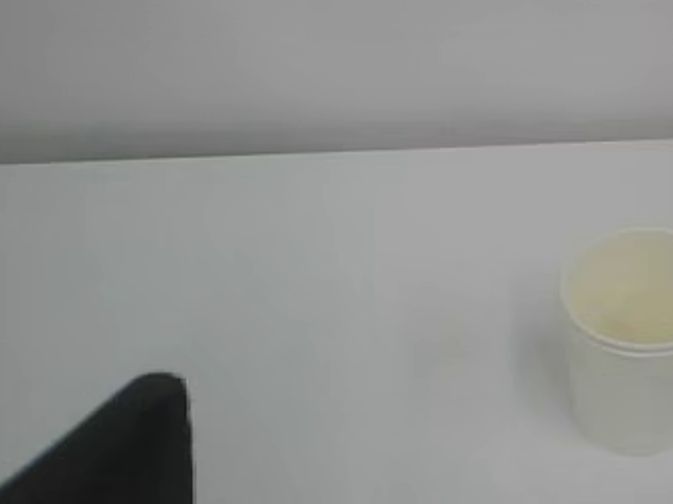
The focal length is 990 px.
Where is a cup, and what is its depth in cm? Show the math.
Pixel: (649, 292)
Opposite edges: (589, 436), (669, 231)
Apparent size = √((669 - 589)² + (436 - 231)²) = 220 px
Actual size ≈ 10.1 cm
Depth = focal length · actual size / apparent size = 990 · 10.1 / 220 = 45.5 cm
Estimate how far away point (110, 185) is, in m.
0.623
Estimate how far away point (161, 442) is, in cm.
10.7
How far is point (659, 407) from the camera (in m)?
0.432
